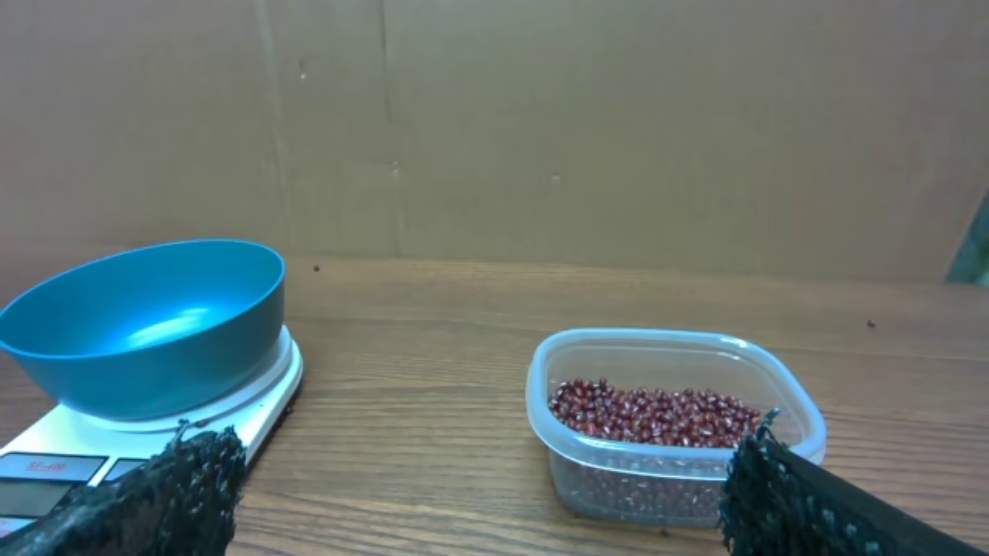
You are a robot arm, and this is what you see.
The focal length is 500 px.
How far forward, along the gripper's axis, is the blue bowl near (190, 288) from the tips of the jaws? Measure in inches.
11.7 in
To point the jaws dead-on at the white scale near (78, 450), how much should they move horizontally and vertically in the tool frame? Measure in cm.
left by 26.0 cm, down by 15.8 cm
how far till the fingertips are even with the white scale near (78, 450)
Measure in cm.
16.5 cm
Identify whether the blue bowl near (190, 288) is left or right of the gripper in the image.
left
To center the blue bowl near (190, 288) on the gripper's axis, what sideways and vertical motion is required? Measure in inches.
left by 9.9 in, down by 4.3 in
